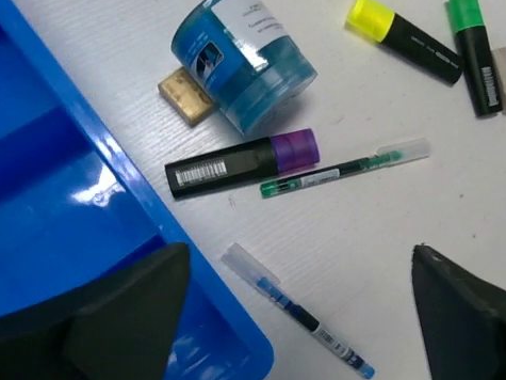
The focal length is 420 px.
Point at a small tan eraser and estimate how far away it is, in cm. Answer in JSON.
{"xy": [178, 89], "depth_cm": 27.9}
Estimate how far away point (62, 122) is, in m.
0.229
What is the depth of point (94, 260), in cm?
26.4
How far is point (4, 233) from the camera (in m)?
0.251
